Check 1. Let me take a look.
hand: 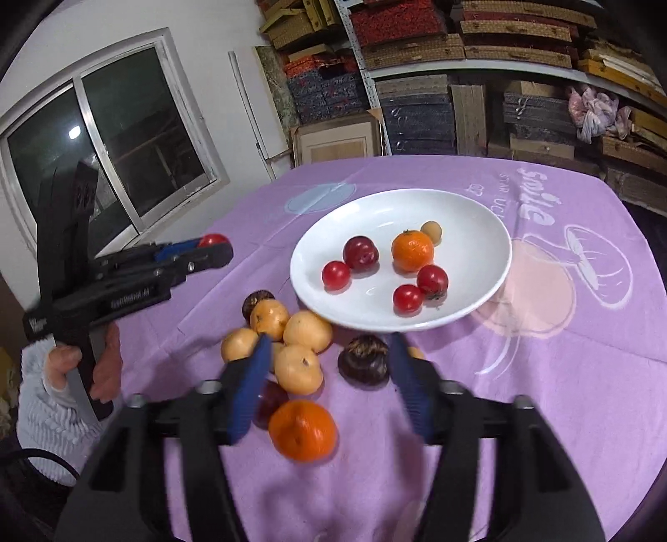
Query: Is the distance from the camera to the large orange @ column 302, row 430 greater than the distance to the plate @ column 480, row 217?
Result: no
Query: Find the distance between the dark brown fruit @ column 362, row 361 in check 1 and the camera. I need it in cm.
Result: 19.7 cm
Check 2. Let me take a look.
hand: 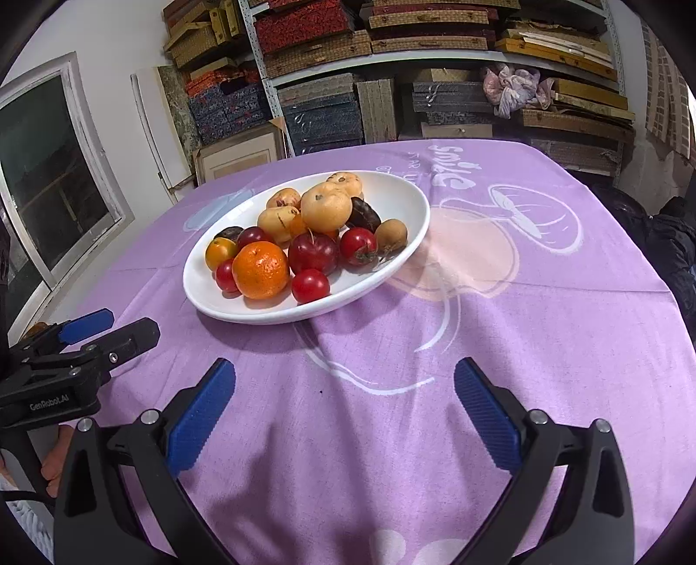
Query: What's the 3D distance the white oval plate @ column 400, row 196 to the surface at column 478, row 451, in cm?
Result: 24.7 cm
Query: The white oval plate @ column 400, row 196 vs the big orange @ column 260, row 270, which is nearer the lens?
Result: the big orange
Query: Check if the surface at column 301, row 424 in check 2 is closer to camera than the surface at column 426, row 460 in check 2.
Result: no
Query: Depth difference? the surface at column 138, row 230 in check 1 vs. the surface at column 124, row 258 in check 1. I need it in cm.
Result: 93.2 cm
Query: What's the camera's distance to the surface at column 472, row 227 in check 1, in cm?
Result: 28.6 cm
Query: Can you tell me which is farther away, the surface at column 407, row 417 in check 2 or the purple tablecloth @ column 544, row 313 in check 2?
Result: the purple tablecloth @ column 544, row 313 in check 2
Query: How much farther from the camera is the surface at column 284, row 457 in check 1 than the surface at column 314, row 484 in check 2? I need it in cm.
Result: 5.2 cm
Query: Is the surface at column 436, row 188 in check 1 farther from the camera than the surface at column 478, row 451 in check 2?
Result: yes
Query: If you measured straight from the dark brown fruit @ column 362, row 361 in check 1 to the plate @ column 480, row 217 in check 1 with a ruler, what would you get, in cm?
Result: 23.2 cm
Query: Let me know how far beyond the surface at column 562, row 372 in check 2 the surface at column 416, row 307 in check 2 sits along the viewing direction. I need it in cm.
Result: 7.0 cm
